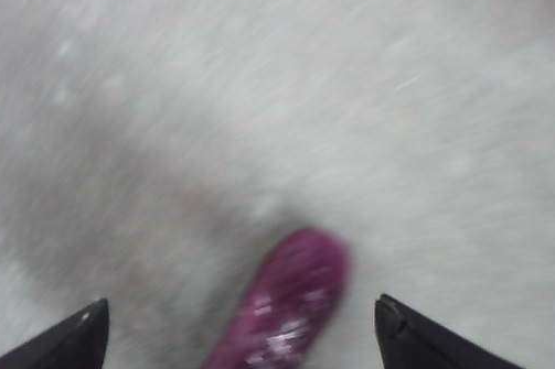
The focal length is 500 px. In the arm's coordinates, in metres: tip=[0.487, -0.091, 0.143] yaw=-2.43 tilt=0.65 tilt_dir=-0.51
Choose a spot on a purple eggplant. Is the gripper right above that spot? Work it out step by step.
Purple eggplant: at (290, 300)
Where the gripper would land: (295, 323)
Gap right in the picture ≈ -0.001 m
Gap up in the picture ≈ 0.011 m
Picture right, in the arm's axes = (cos(yaw), sin(yaw)) = (cos(-2.43), sin(-2.43)) = (-0.757, -0.653)
Picture up, in the arm's axes = (-sin(yaw), cos(yaw)) = (0.653, -0.757)
Move = gap right · picture right + gap up · picture up = -0.001 · (-0.757, -0.653) + 0.011 · (0.653, -0.757) = (0.008, -0.008) m
Goal = tip + move = (0.487, -0.091) + (0.008, -0.008) = (0.495, -0.099) m
Distance to move = √(0.008² + (-0.008)²) = 0.011 m
Lined up (within 0.02 m)? 0.011 < 0.02, so yes
